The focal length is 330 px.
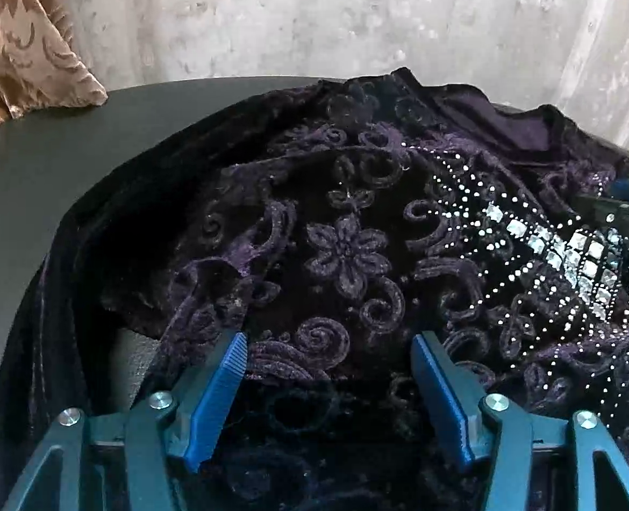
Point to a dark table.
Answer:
(2, 206)

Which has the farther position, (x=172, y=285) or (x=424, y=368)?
(x=172, y=285)

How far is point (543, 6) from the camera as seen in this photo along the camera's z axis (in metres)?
0.209

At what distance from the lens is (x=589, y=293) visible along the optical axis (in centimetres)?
14.2

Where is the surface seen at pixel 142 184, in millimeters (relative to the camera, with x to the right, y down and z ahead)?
(-84, -34, 143)

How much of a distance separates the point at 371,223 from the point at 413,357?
0.072 metres

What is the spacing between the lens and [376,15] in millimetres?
258

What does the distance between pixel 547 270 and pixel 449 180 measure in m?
0.078

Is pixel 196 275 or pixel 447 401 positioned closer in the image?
pixel 447 401

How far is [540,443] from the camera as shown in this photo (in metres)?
0.059

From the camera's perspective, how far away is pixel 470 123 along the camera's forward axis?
0.233m

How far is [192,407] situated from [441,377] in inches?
2.77

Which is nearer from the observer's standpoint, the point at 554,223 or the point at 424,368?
the point at 424,368

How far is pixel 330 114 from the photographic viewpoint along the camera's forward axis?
0.213 meters

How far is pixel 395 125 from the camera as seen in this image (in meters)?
0.214

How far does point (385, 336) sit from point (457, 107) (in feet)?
0.696

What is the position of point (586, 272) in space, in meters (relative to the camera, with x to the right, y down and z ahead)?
(0.162, 0.012, 0.149)

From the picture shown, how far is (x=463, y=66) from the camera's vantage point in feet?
0.959
